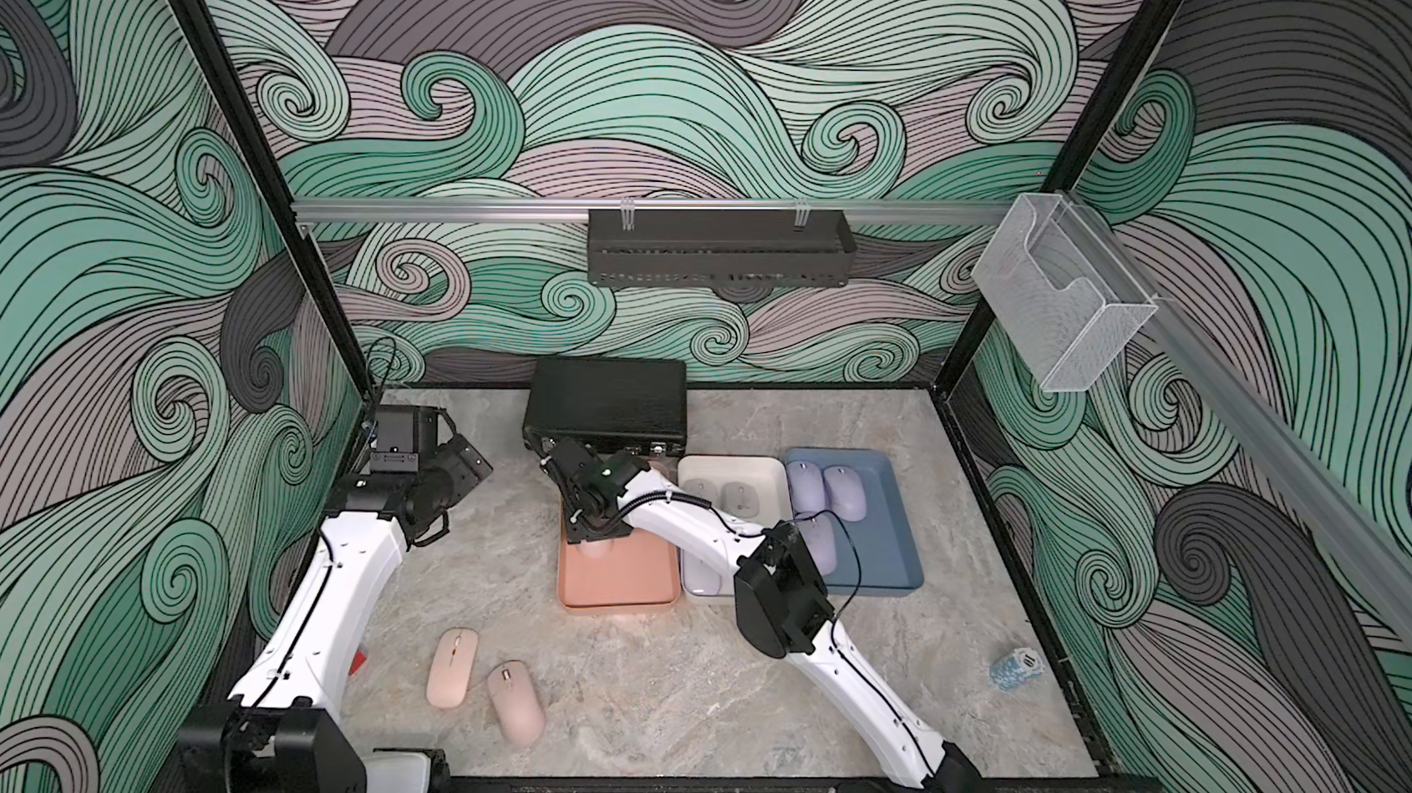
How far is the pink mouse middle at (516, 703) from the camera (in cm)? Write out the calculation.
Edge pixels: (502, 659), (531, 747)
True span ≈ 11.9 cm
Apparent span = √((531 − 502)² + (747 − 659)²) = 93 px
Focal length ≈ 610 px
Depth = focal length × true span ÷ apparent span = 610 × 11.9 ÷ 93 = 78.1 cm
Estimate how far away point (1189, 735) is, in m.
0.74
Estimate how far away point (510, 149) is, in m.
0.92
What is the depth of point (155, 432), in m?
0.73
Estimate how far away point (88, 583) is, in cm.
63.6
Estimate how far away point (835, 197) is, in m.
0.97
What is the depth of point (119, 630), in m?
0.68
